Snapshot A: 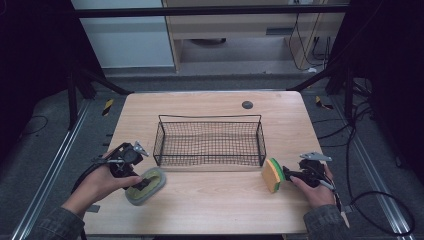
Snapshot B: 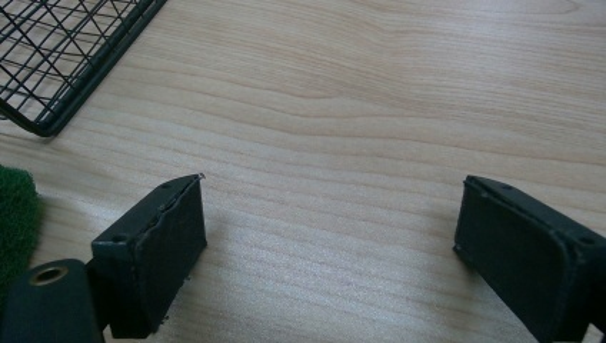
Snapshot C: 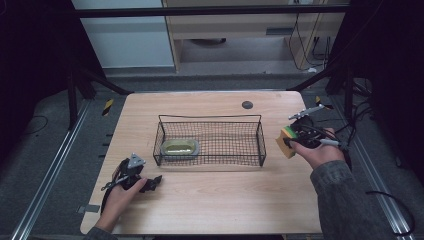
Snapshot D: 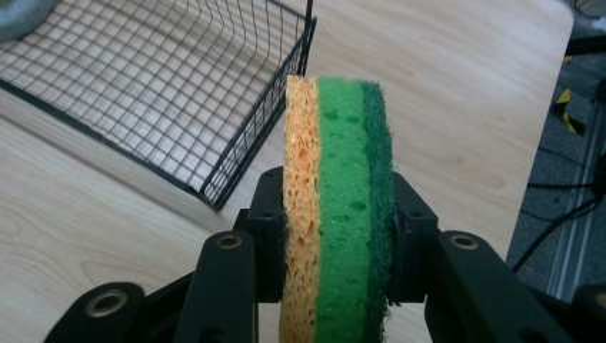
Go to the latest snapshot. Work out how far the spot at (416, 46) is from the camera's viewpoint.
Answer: Estimated at 31.2 cm.
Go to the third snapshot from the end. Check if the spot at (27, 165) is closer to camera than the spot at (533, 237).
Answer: Nope.
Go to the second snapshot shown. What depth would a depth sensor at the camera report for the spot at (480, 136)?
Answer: Roughly 12.0 cm from the viewpoint.
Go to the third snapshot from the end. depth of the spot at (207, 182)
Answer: Roughly 11.2 cm.
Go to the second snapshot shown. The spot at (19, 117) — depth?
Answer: Its depth is about 11.0 cm.
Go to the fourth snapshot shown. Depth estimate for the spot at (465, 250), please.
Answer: The camera is 6.8 cm from the spot at (465, 250).
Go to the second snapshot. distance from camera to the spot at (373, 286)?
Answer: 9.4 cm.
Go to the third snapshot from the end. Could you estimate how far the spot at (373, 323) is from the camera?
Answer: I'd estimate 8.9 cm.
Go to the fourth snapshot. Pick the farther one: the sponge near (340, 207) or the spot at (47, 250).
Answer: That's the spot at (47, 250).
